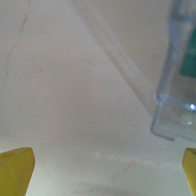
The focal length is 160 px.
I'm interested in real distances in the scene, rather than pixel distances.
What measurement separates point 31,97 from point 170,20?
0.147 metres

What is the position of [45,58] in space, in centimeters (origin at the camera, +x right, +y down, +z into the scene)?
(-4.9, -3.7, 15.3)

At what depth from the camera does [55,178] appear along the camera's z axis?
18.0 centimetres

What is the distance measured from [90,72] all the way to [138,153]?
0.250ft

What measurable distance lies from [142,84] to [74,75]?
60mm

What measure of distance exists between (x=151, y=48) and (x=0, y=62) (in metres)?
0.166

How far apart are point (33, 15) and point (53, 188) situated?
183 mm

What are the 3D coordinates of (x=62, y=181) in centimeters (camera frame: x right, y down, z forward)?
(-3.9, 9.0, 17.5)

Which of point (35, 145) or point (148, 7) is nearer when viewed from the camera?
point (148, 7)

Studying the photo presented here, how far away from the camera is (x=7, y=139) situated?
0.686 ft

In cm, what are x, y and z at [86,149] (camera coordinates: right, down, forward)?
(-1.0, 4.8, 15.1)

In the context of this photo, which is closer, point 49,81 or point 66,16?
point 66,16

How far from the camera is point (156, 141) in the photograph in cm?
11.8

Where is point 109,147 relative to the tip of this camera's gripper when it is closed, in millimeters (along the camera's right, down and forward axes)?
(4, 9, 45)

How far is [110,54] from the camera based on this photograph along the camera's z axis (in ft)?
0.401

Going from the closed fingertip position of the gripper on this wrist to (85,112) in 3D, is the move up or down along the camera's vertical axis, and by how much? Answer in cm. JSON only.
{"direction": "up", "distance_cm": 2.0}

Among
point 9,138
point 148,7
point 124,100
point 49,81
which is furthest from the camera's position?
point 9,138

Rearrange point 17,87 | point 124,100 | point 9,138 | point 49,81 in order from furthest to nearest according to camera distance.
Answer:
point 9,138 > point 17,87 > point 49,81 > point 124,100

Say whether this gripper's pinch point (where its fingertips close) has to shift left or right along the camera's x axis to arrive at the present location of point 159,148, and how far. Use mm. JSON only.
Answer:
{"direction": "right", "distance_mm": 40}

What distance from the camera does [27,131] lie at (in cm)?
18.6

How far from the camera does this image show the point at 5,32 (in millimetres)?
172

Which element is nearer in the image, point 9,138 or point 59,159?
point 59,159

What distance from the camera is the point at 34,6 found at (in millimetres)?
148

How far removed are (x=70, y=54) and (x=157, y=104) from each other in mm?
83

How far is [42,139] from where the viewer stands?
17.7 cm

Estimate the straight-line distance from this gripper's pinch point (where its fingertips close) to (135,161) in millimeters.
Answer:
47

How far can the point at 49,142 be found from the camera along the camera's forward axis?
0.173 meters
